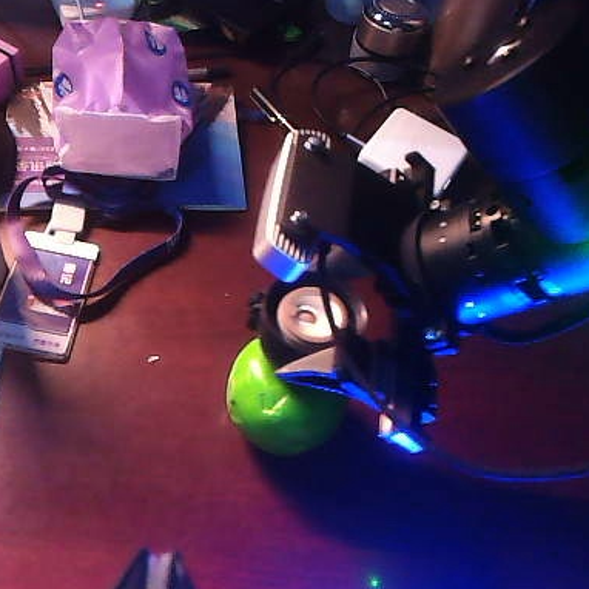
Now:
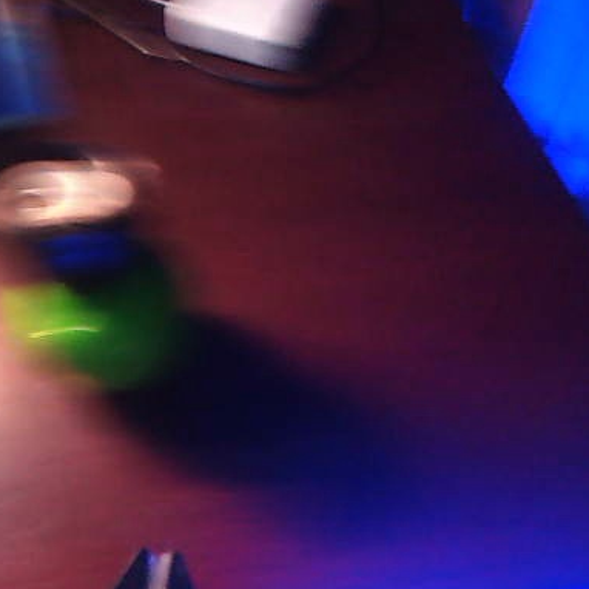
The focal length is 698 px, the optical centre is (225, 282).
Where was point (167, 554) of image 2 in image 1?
on the gripper
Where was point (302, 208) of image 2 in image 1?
hidden
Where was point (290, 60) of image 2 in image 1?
hidden
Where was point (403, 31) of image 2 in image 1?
hidden
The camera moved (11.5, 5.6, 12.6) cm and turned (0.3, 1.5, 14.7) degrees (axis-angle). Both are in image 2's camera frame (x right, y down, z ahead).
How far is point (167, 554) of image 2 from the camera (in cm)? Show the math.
Same point in image 1: it moves with the camera, so can't triangulate
Depth by eye: about 31.4 cm
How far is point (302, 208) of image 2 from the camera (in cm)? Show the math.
Same point in image 1: hidden, so can't triangulate
Depth by eye: about 42.7 cm
